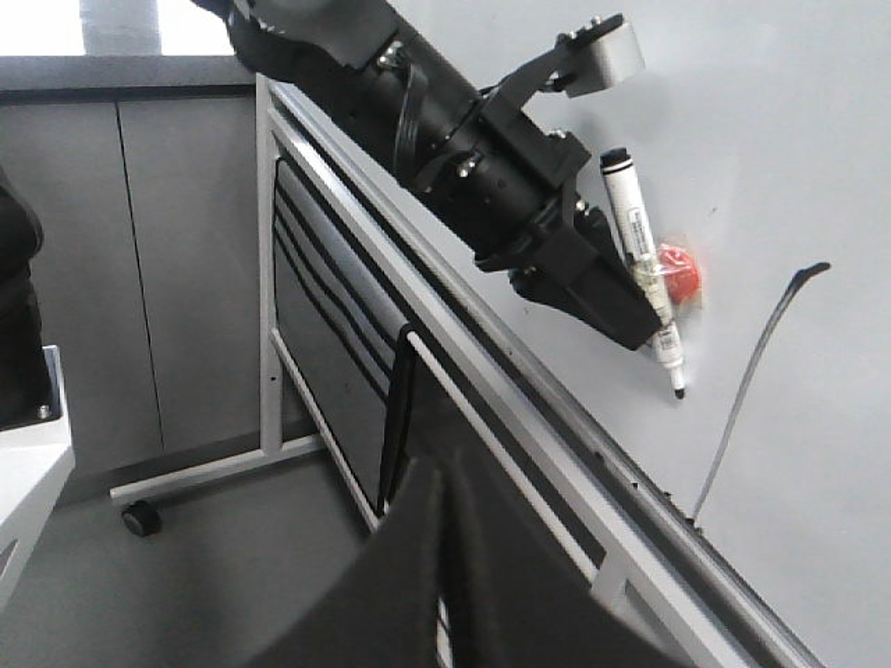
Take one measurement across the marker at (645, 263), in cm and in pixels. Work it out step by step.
Physical size ≈ 13.3 cm
Endpoints: (613, 151), (683, 396)
Size in the image = sqrt((683 - 613)^2 + (396 - 151)^2) = 255 px
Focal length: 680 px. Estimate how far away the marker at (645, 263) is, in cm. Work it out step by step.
Distance = focal length * physical size / size in the image = 680 * 13.3 / 255 = 35.5 cm
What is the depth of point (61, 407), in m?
0.483
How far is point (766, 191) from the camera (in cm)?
29.8
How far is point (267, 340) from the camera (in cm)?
113.9
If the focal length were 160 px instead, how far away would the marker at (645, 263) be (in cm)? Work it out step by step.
Distance = focal length * physical size / size in the image = 160 * 13.3 / 255 = 8.3 cm
